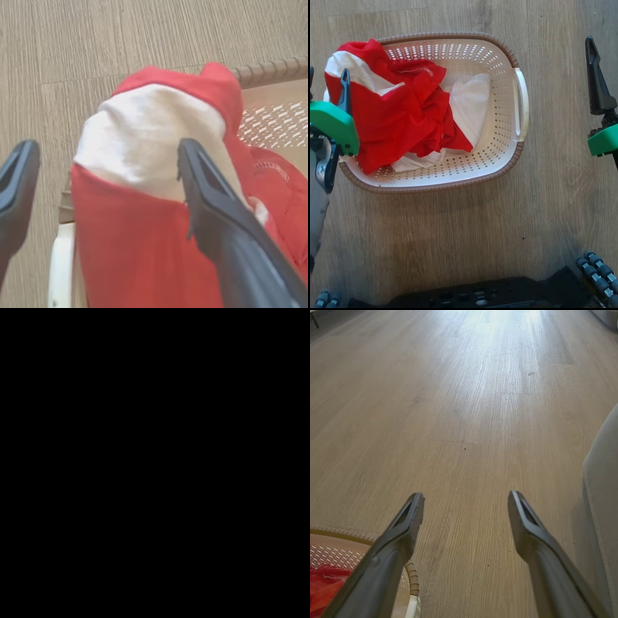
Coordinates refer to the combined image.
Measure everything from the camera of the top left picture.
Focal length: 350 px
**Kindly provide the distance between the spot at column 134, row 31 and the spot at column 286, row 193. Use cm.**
21 centimeters.

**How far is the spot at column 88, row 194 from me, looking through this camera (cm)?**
12 centimeters.

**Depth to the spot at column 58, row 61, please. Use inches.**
13 inches.

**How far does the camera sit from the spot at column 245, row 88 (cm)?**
19 centimeters.

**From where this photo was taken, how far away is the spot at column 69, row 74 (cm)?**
33 centimeters.

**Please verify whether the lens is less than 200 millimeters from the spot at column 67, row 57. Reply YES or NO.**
NO.

